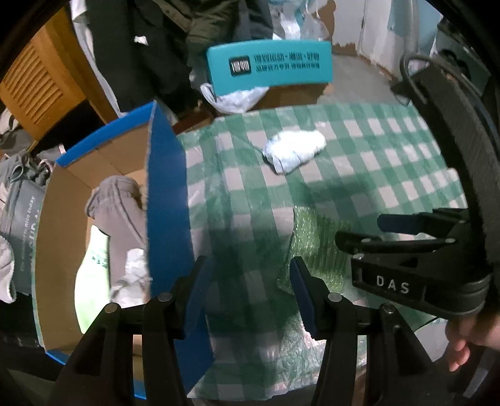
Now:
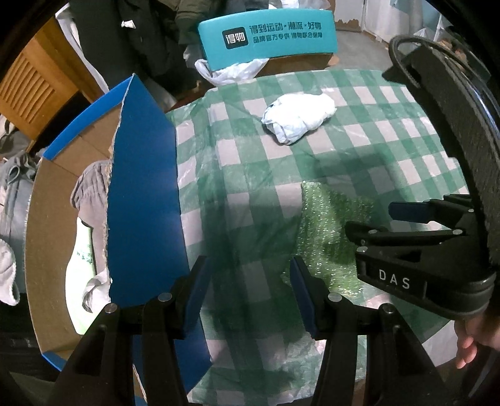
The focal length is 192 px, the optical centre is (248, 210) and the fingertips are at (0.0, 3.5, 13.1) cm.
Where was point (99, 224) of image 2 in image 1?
[116, 233]
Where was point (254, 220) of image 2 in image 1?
[254, 236]
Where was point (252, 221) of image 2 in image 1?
[253, 237]
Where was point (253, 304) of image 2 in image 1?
[254, 305]
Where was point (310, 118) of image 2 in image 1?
[304, 153]
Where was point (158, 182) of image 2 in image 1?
[170, 200]
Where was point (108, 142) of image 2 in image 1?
[126, 160]
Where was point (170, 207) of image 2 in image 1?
[180, 222]
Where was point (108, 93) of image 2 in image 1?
[129, 113]
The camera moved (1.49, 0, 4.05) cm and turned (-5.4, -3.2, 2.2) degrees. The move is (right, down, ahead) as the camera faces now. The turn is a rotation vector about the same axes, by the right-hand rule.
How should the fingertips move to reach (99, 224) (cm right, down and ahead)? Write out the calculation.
Same point in image 1: (116, 233)
Lens distortion: too large to triangulate
Depth by eye ≈ 16.7 cm
Right of the camera ≈ -16.8 cm
Down from the camera ≈ 1.6 cm
Offset = (right, down, depth) - fingertips = (-16.8, 1.6, 16.7) - (0.0, 3.5, 13.1) = (-16.8, -1.9, 3.6) cm
Is that point where the fingertips would close? no
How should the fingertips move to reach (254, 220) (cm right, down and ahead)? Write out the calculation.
Same point in image 1: (254, 236)
Lens distortion: too large to triangulate
Depth by eye ≈ 18.0 cm
Right of the camera = (x - centre x) × depth / focal length = (254 - 248) × 18.0 / 192 = 0.6 cm
Down from the camera = (y - centre y) × depth / focal length = (220 - 210) × 18.0 / 192 = 0.9 cm
Offset = (right, down, depth) - fingertips = (0.6, 0.9, 18.0) - (0.0, 3.5, 13.1) = (0.6, -2.6, 4.9) cm
Is that point where the fingertips would close? no
